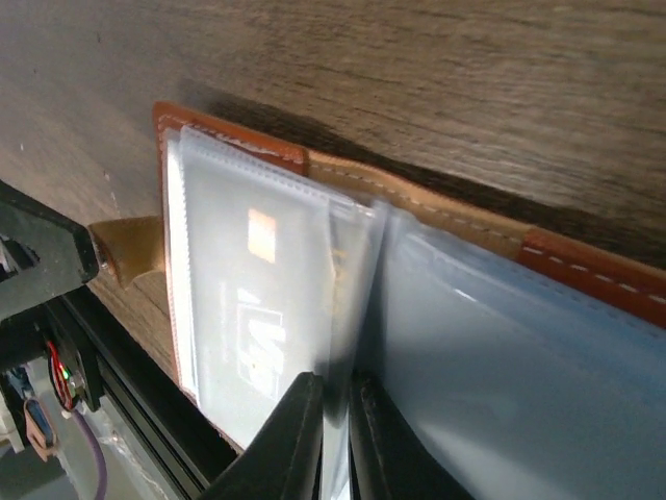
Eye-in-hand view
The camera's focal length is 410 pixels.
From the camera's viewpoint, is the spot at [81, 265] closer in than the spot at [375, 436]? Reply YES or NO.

NO

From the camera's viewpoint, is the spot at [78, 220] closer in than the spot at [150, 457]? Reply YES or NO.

YES

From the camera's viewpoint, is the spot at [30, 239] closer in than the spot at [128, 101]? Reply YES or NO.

YES

